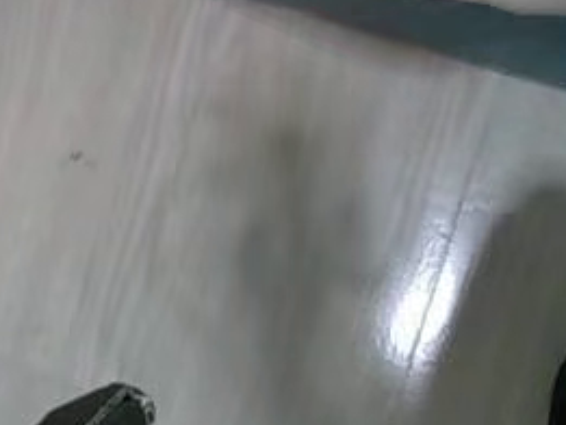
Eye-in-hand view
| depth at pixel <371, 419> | 55 cm. |
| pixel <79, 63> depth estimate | 60 cm. |
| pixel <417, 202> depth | 56 cm. |
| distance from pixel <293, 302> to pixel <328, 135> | 11 cm. |
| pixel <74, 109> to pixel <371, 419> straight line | 27 cm. |
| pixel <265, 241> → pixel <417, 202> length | 10 cm. |
